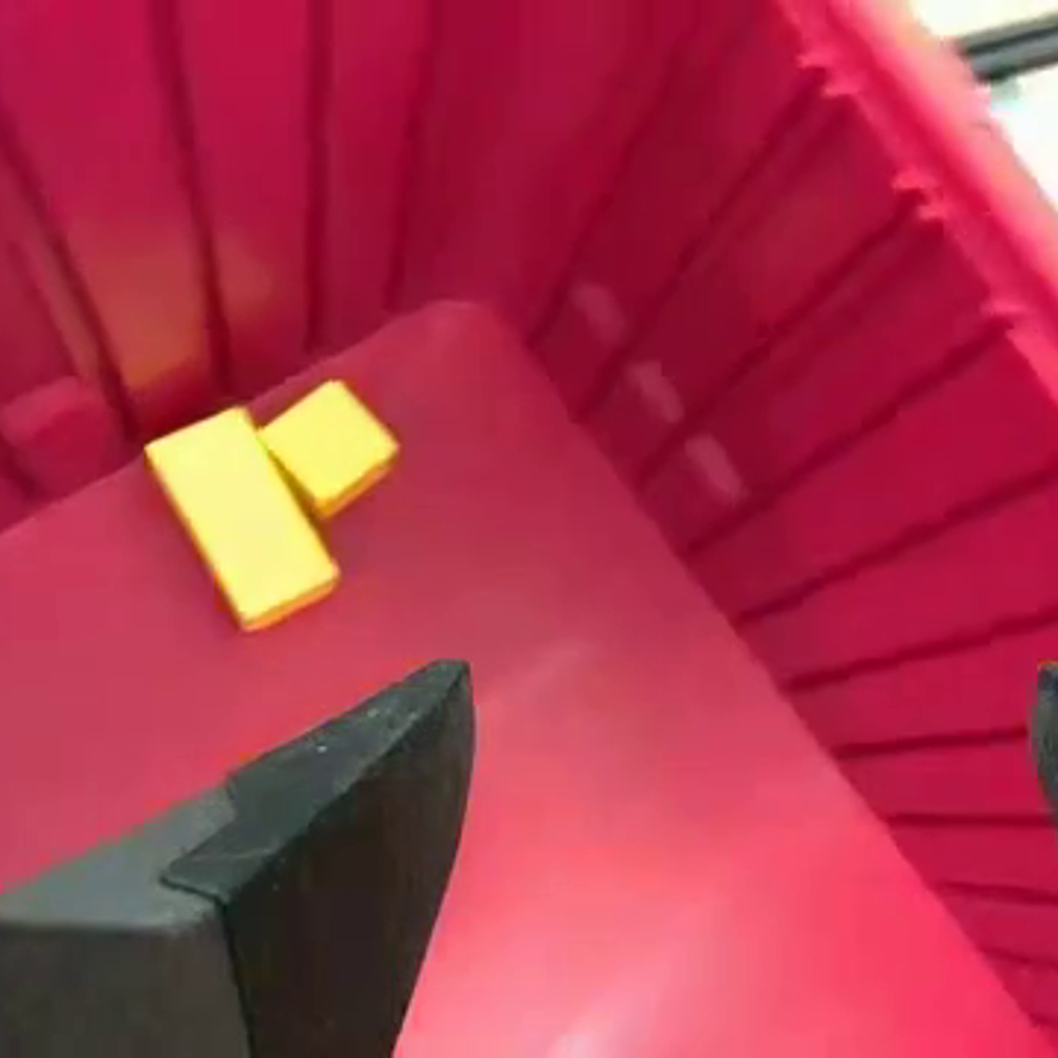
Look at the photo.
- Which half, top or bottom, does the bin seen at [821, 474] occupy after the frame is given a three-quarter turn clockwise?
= top
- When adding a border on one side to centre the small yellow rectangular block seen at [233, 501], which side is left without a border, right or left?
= right
